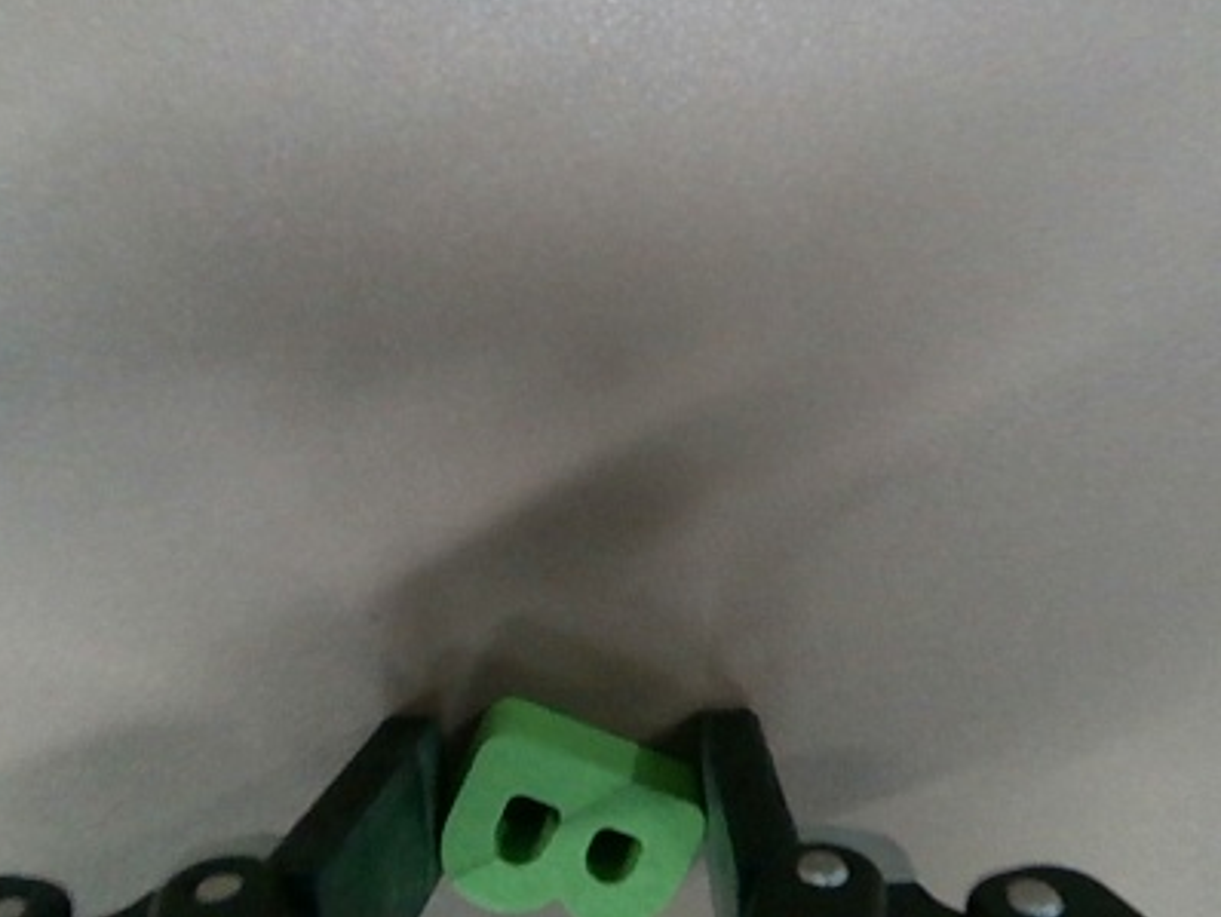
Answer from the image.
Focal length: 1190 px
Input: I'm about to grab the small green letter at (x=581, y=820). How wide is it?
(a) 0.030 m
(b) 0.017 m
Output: a
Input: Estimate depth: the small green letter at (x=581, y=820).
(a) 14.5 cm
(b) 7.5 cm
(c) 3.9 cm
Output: a
